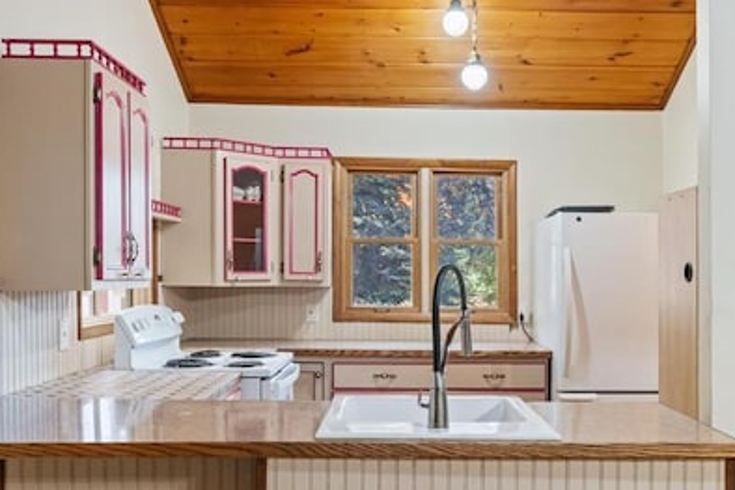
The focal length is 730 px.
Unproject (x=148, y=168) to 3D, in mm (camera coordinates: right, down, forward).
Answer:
(-857, -296, 2974)

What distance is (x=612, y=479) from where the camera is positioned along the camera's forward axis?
174 cm

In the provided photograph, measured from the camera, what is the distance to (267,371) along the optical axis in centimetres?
319

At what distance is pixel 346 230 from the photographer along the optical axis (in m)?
4.76

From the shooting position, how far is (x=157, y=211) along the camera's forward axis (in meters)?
3.76

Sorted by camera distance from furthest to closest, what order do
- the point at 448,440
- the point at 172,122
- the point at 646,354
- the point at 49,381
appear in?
the point at 172,122 > the point at 646,354 > the point at 49,381 > the point at 448,440

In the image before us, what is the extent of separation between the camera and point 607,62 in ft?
14.2

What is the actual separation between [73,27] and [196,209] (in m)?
1.29

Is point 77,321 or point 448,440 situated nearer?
point 448,440

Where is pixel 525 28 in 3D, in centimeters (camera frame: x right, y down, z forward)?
(89, -121, 412)

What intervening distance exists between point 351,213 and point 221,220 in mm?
950

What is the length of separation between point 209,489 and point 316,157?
8.82 ft

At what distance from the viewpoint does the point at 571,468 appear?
1747 mm

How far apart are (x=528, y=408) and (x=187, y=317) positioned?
9.84 ft

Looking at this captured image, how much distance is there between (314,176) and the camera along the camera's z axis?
4.40 m

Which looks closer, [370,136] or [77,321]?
[77,321]

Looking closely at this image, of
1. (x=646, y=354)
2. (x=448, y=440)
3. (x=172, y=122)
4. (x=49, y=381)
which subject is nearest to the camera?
(x=448, y=440)

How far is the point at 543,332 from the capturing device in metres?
4.26

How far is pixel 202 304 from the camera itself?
472 centimetres

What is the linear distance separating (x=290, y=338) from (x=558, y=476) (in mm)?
3064

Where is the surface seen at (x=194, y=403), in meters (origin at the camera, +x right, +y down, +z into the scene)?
(-0.54, 0.50, 2.32)

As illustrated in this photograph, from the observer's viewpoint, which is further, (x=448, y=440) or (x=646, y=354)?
(x=646, y=354)

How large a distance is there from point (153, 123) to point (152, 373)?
1.53 metres
